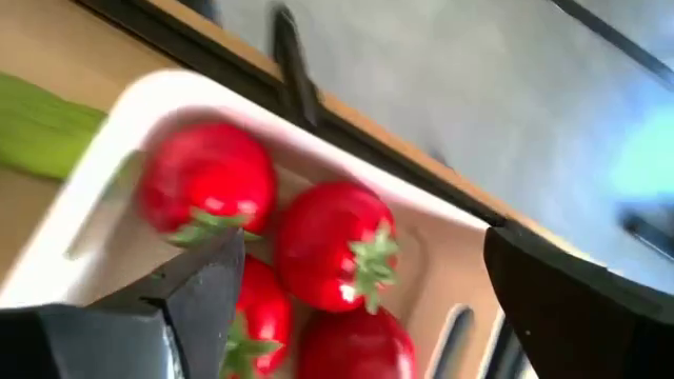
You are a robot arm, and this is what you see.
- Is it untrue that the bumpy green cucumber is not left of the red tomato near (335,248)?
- Yes.
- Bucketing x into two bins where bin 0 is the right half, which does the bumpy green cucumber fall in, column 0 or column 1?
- Column 1.
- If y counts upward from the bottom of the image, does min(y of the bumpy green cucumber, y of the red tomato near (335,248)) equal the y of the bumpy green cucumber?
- No.
